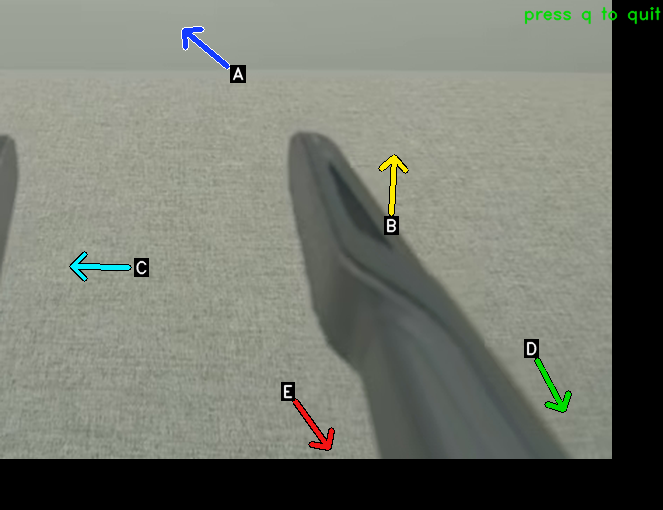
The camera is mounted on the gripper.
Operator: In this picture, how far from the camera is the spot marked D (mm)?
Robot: about 262 mm
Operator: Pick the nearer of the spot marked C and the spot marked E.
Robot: the spot marked E
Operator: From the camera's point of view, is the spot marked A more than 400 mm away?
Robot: yes
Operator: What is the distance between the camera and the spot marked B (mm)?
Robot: about 364 mm
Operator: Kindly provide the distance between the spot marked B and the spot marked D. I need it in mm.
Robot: about 144 mm
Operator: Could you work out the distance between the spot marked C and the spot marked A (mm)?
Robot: about 438 mm
